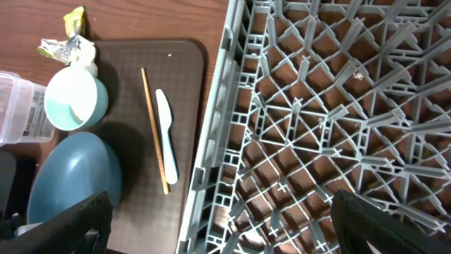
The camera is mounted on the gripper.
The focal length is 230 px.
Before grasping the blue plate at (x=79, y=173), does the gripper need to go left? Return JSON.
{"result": true}
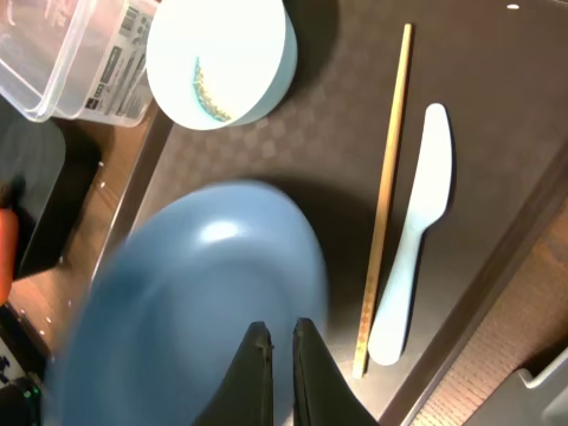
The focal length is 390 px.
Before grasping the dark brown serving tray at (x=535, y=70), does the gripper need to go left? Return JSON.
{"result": false}
